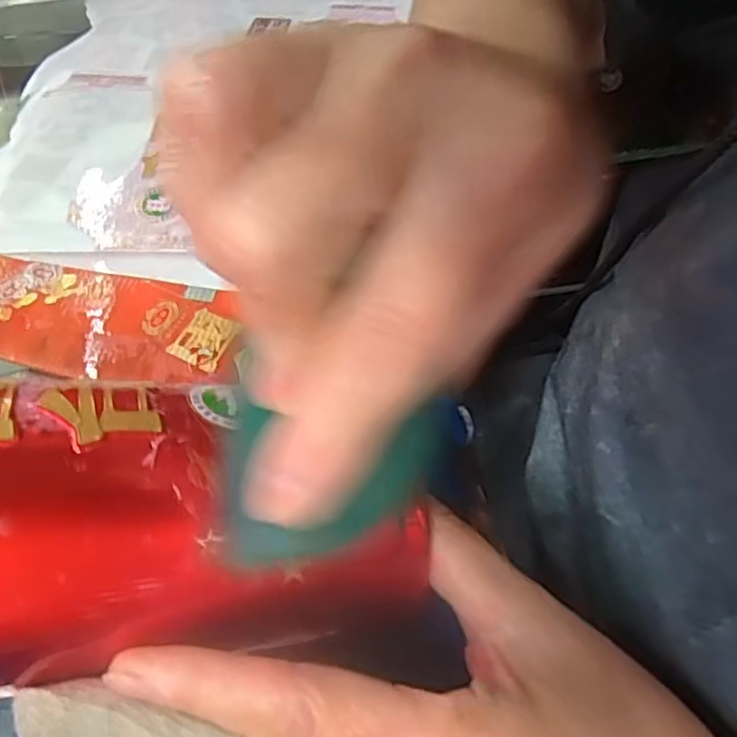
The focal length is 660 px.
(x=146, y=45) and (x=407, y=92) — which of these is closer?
(x=407, y=92)

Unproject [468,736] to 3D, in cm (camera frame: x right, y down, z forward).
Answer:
(1.9, 7.6, 15.3)

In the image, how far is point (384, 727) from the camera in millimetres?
151

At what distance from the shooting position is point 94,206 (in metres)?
0.357

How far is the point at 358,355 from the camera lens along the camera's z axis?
0.394ft

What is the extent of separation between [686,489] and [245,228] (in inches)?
6.94

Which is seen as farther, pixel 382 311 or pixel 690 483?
pixel 690 483

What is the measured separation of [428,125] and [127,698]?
14.4cm

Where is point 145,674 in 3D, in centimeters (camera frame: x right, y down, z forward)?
(-5.3, 7.1, 15.4)

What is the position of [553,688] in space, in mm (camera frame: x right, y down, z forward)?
(40, 72, 171)

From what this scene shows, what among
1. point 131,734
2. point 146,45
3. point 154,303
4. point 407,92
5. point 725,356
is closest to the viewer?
point 407,92

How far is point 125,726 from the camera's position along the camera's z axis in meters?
0.152

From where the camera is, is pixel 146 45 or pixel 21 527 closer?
pixel 21 527

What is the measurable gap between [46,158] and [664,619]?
0.389 metres

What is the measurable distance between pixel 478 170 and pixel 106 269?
0.274 metres

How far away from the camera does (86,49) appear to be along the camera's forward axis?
1.509 ft

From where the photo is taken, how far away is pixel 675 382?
22.8 centimetres

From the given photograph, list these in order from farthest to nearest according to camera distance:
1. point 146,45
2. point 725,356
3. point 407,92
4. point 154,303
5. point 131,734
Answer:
point 146,45
point 154,303
point 725,356
point 131,734
point 407,92

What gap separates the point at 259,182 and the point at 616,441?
18.5 cm

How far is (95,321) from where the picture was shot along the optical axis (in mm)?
317

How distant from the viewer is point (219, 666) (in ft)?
0.517

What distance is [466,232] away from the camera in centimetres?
11.7

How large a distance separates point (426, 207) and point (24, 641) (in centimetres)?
14.0
